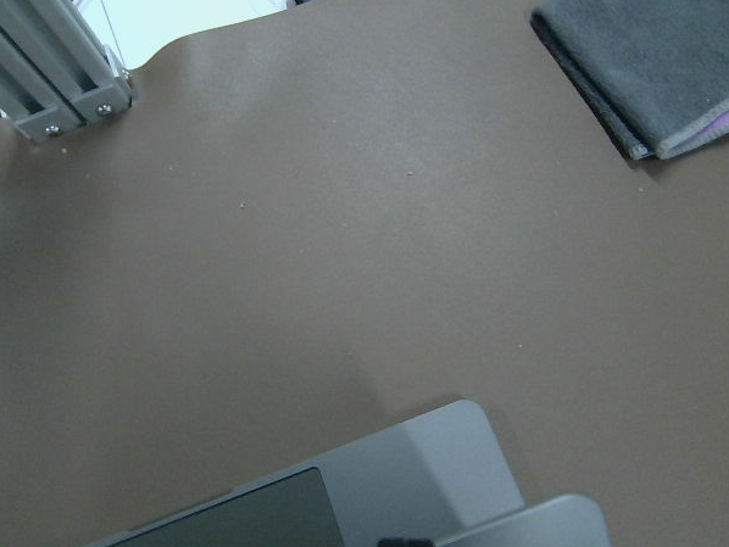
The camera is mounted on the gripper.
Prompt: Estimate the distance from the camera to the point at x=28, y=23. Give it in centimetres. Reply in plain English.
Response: Measured from the camera, the point at x=28, y=23 is 27.3cm away.

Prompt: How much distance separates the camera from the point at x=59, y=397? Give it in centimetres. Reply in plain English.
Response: The point at x=59, y=397 has a depth from the camera of 29.6cm.

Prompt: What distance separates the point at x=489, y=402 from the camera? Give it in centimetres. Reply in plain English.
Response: The depth at the point at x=489, y=402 is 28.5cm.

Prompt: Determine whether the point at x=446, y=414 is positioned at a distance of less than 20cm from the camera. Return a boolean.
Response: false

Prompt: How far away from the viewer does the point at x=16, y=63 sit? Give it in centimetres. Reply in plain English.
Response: Looking through the camera, the point at x=16, y=63 is about 28.7cm away.

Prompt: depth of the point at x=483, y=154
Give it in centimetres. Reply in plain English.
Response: The camera sees the point at x=483, y=154 at a depth of 32.8cm.

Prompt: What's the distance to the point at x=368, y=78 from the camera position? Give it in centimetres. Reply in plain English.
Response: The point at x=368, y=78 has a depth from the camera of 34.8cm.

